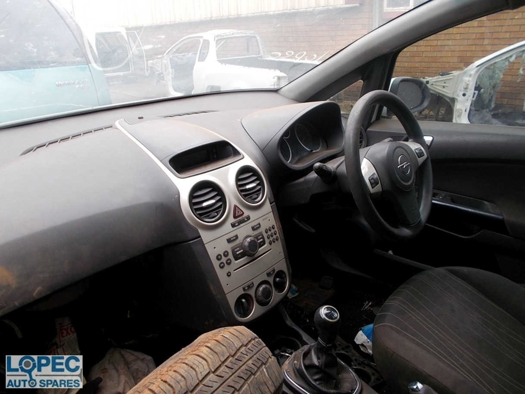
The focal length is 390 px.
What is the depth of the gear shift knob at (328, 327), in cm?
78.5
